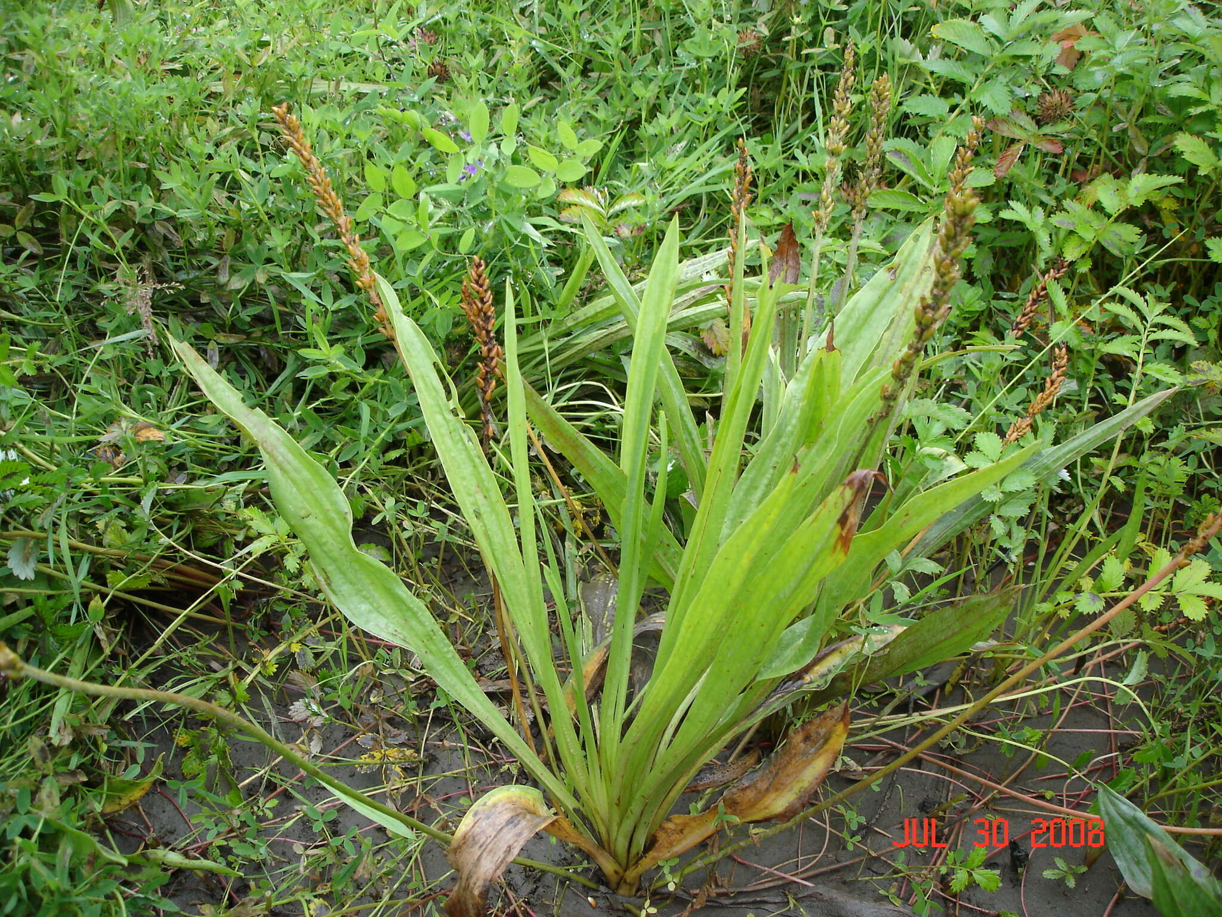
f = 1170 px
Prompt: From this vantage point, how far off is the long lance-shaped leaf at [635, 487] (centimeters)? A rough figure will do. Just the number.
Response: 49

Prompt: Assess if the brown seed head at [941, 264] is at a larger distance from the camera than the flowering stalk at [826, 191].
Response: no

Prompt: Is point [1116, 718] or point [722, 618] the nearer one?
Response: point [722, 618]

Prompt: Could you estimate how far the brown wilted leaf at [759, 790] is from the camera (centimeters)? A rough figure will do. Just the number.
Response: 49

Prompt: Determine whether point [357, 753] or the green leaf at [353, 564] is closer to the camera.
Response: green leaf at [353, 564]

